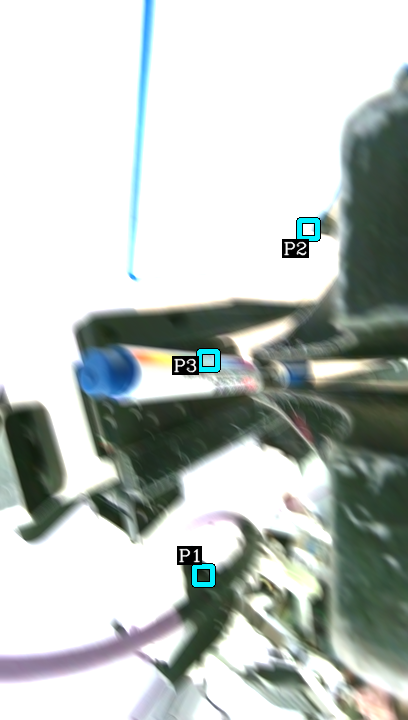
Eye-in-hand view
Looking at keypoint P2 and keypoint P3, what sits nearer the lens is keypoint P3.
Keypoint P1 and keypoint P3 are 17.4 inches apart.
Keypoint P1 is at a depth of 17.7 inches.
